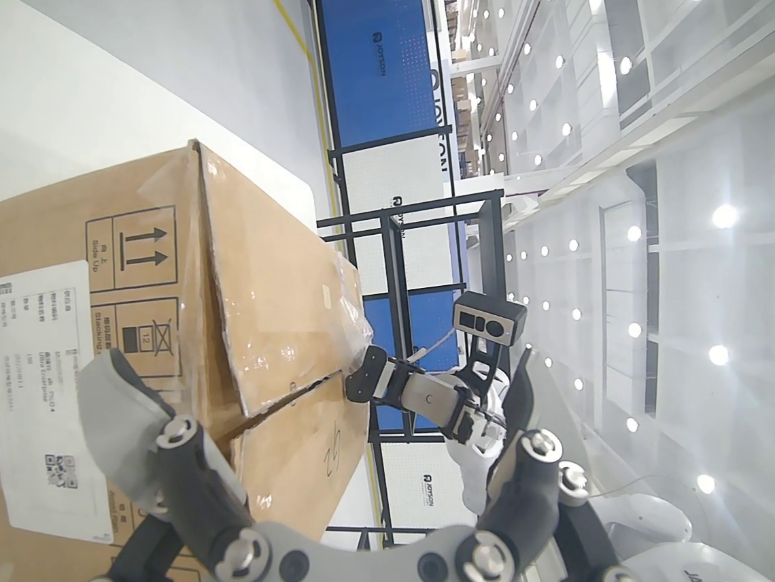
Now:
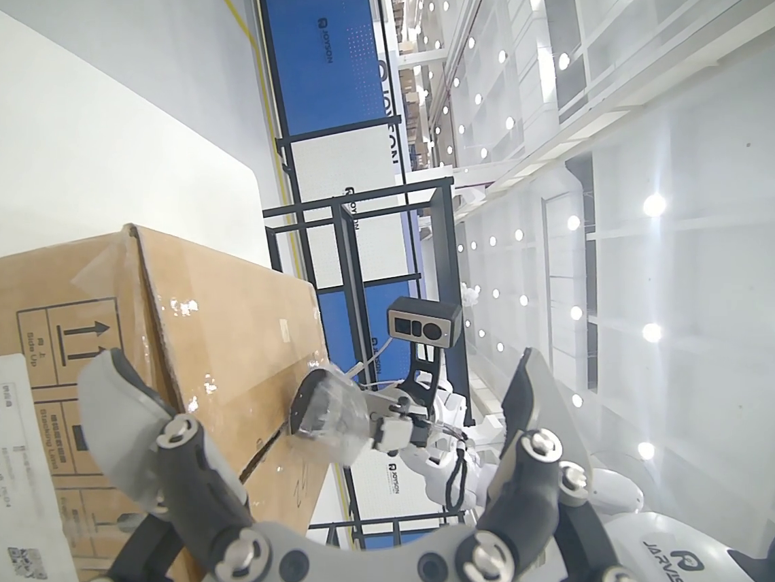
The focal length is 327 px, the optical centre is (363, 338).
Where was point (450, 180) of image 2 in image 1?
[500, 192]
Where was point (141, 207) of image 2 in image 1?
hidden
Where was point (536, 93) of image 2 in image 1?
[596, 98]
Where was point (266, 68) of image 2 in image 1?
[322, 82]
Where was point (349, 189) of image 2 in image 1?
[397, 198]
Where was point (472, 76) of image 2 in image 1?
[527, 82]
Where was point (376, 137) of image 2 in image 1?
[426, 147]
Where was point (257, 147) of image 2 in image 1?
[310, 159]
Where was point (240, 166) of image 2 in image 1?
[299, 181]
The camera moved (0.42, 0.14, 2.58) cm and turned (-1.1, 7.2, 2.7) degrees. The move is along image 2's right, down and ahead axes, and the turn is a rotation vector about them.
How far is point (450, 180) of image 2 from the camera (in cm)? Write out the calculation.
Same point in image 1: (500, 192)
Lens distortion: small
With the camera's turn undone = (500, 192) rotated by (1.1, -7.2, -2.7) degrees = (448, 186)
Disparity in y = 186 - 180 = 6 px, too small to triangulate
Depth by eye ≈ 93.1 cm
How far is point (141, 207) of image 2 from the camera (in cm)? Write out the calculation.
Same point in image 1: hidden, so can't triangulate
Depth by eye ≈ 34.6 cm
